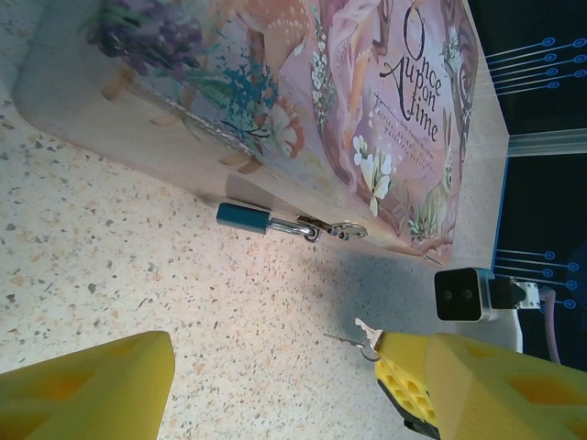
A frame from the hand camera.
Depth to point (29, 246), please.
~13.5 cm
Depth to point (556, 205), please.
~74.9 cm
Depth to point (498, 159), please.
~72.3 cm
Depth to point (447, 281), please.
~29.1 cm
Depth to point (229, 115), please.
~9.6 cm
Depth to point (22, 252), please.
~13.3 cm
